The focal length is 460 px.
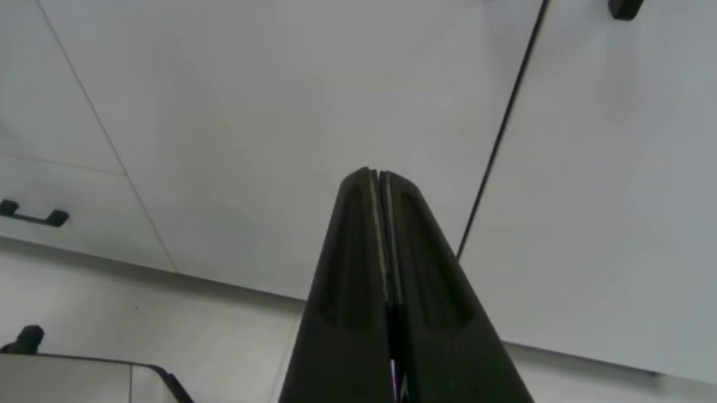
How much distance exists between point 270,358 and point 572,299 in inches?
17.09

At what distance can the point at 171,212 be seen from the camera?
1.878 ft

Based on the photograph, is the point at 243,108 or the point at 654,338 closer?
the point at 243,108

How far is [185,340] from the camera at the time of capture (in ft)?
2.35

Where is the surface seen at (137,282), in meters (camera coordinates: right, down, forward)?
(-0.376, 0.138, 0.775)

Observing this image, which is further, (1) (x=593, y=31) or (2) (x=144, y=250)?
(2) (x=144, y=250)

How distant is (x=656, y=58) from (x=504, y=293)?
337 mm

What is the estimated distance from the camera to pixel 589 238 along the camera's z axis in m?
0.49

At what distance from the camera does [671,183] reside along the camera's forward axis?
1.367 ft

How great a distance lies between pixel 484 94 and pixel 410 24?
3.30 inches

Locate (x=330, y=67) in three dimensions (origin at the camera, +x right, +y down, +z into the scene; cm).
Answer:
(-2.4, -10.9, 37.8)

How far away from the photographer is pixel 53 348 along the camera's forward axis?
69.8cm

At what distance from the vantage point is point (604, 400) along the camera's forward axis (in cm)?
71.0

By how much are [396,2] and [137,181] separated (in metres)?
0.37

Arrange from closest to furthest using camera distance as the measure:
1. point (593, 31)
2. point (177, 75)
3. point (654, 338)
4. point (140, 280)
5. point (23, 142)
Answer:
point (593, 31), point (177, 75), point (23, 142), point (654, 338), point (140, 280)

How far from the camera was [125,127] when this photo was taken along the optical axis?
1.540 ft

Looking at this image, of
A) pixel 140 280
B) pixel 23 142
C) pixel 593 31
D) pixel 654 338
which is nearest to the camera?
pixel 593 31

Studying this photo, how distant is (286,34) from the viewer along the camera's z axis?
14.21 inches

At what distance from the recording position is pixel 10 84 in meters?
0.45

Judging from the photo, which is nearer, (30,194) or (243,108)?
(243,108)

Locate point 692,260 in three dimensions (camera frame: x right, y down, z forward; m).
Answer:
(0.346, 0.062, 0.490)

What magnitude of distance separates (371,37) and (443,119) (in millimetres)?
96

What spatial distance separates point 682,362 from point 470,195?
1.447 ft
